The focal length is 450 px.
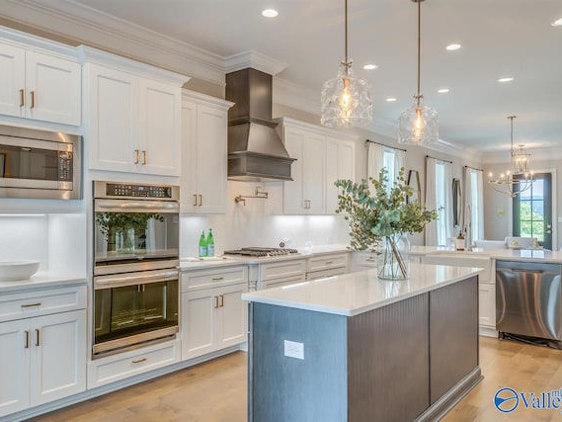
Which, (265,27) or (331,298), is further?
(265,27)

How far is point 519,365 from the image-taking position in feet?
13.5

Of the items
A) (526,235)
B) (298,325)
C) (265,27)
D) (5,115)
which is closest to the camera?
(298,325)

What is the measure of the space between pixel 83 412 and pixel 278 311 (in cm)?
175

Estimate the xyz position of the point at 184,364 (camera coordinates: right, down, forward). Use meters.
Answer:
(-0.86, 1.36, 3.95)

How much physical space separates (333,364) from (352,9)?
2741 millimetres

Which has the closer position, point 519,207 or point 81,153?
point 81,153

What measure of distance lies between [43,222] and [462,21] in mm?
3796

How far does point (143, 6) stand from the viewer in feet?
11.5

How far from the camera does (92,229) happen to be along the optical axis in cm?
324

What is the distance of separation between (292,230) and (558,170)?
845 centimetres

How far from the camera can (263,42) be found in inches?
169

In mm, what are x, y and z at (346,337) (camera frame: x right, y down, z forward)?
(314, 609, 2152)

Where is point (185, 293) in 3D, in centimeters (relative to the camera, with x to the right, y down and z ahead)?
(-83, 71, 385)

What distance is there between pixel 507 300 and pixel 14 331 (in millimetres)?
4651

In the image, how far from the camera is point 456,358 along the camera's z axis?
3.36 metres

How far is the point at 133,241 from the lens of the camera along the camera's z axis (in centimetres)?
352

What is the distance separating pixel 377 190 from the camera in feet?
9.65

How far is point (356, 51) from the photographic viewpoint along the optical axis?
177 inches

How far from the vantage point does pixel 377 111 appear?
7038mm

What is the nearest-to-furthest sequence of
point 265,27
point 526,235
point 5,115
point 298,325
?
point 298,325
point 5,115
point 265,27
point 526,235

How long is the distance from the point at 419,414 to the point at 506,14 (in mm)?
3157
